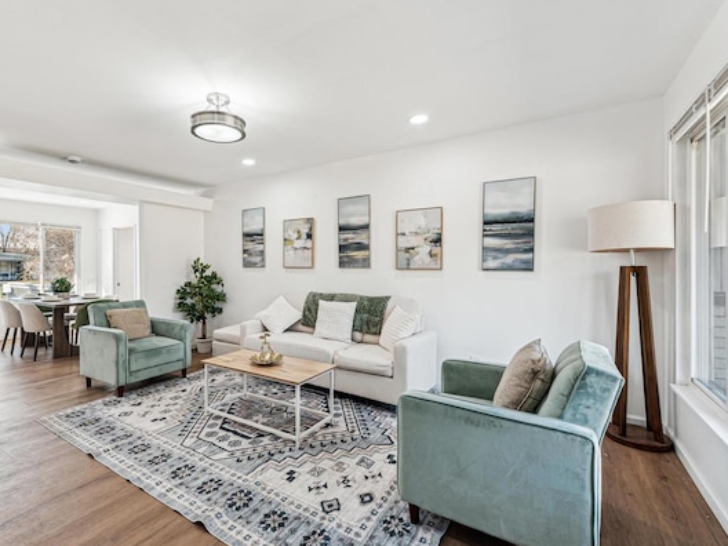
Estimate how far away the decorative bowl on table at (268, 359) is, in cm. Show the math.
Edge pixels: (249, 358), (282, 360)
True size ~ 27.9 cm
Apparent size = sqrt((282 - 249)**2 + (360 - 358)**2) = 33 px
Focal length ~ 380 px
Distance = focal length * true size / apparent size = 380 * 27.9 / 33 = 321.3 cm
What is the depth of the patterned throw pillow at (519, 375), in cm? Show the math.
Edge pixels: (539, 338), (503, 407)
True size ~ 37.6 cm
Apparent size = sqrt((539 - 503)**2 + (407 - 338)**2) = 78 px
Distance = focal length * true size / apparent size = 380 * 37.6 / 78 = 183.2 cm
